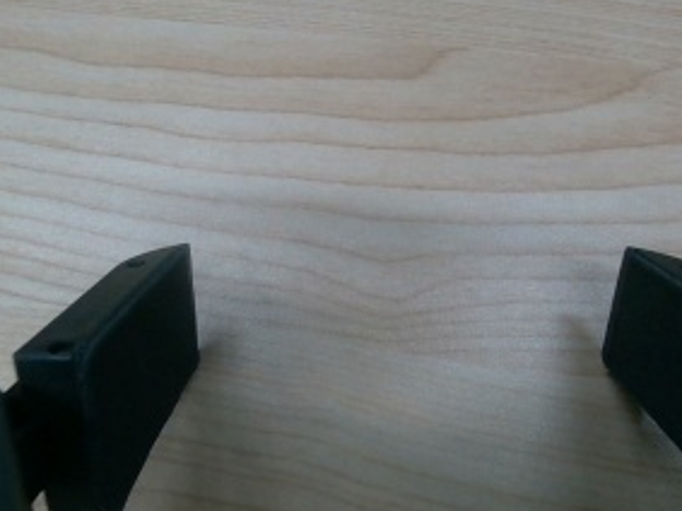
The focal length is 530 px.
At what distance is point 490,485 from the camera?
91 millimetres

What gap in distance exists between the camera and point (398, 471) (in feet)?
0.302

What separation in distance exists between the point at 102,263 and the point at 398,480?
7.4 centimetres

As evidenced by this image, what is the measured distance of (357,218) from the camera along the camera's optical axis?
0.116m

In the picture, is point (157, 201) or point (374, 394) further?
point (157, 201)

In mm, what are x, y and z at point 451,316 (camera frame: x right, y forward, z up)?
(22, 105, -12)

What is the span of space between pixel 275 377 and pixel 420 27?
0.335 ft

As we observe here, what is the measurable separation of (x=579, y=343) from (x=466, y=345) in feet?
0.073

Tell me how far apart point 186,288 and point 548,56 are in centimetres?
11.2

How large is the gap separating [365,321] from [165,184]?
0.056 metres

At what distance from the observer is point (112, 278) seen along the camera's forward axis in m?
0.075

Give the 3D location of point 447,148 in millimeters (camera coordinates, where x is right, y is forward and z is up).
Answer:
(25, 124, 26)

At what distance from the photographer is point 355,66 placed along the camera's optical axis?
0.450 ft

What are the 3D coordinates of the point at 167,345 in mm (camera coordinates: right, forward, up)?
(-26, 78, -13)

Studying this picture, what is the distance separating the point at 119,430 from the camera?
0.215ft

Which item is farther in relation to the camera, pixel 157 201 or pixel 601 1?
pixel 601 1

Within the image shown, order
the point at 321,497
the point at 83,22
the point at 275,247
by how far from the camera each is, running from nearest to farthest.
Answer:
the point at 321,497
the point at 275,247
the point at 83,22

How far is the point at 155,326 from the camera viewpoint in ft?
0.243

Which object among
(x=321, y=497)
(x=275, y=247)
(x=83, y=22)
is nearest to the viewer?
(x=321, y=497)

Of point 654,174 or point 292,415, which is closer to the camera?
point 292,415

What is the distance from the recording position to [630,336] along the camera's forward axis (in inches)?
3.28

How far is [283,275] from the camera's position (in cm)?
11.0
